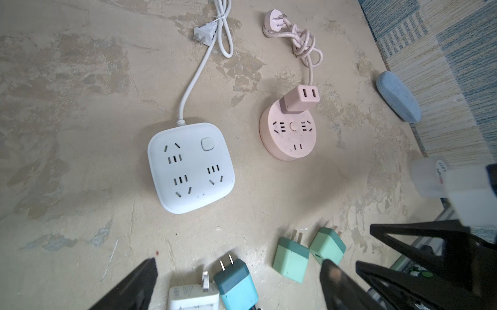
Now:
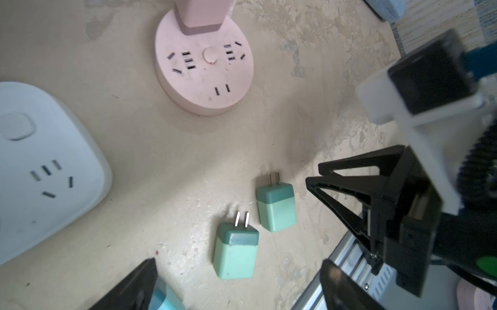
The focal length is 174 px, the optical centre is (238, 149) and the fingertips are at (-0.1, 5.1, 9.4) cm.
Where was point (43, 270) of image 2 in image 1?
[184, 228]
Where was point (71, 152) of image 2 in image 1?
[224, 162]
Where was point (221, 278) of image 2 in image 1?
[282, 275]
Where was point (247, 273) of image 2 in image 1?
[299, 278]
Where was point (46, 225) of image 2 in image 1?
[207, 198]
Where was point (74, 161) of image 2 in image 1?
[224, 168]
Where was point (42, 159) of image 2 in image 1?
[213, 163]
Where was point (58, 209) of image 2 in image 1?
[213, 191]
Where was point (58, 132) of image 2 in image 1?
[221, 151]
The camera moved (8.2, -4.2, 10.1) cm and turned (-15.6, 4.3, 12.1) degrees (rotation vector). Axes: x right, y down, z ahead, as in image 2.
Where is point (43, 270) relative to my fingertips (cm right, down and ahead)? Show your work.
Same point in image 1: (184, 228)
Lens distortion: small
Without the rotation = (184, 228) rotated by (15.6, -4.3, -12.1) degrees = (187, 187)
Parallax in x = 187 - 43 = 144 px
Pixels from centre = 187 - 238 = -51 px
Depth = (focal length × move right - pixels from centre × move ahead) / parallax = (174 × 8.2 - (-51) × 10.1) / 144 = (1426.8 - (-515.1)) / 144 = 1941.9 / 144 = 13.5 cm
Right of the camera ≈ -15.1 cm
Down from the camera ≈ 8.8 cm
Offset = (right, down, depth) - fingertips = (-15.1, 8.8, 13.5) - (-0.1, 5.1, 9.4) = (-15.0, 3.7, 4.1) cm
If I closed now, would that point be between the fingertips? no
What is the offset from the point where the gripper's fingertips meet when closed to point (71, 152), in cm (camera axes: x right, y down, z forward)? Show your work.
Same point in image 1: (224, 162)
Lens distortion: small
Without the rotation = (224, 162) rotated by (15.6, -4.3, -12.1) degrees = (208, 119)
Parallax in x = 208 - 71 = 137 px
Pixels from centre = 208 - 238 = -30 px
Depth = (focal length × move right - pixels from centre × move ahead) / parallax = (174 × 8.2 - (-30) × 10.1) / 137 = (1426.8 - (-303)) / 137 = 1729.8 / 137 = 12.6 cm
Right of the camera = (x - centre x) × depth / focal length = (71 - 238) × 12.6 / 174 = -12.1 cm
Down from the camera = (y - centre y) × depth / focal length = (152 - 149) × 12.6 / 174 = 0.2 cm
Offset = (right, down, depth) - fingertips = (-12.1, 0.2, 12.6) - (-0.1, 5.1, 9.4) = (-12.0, -4.9, 3.2) cm
If I closed now, would that point be between the fingertips? no
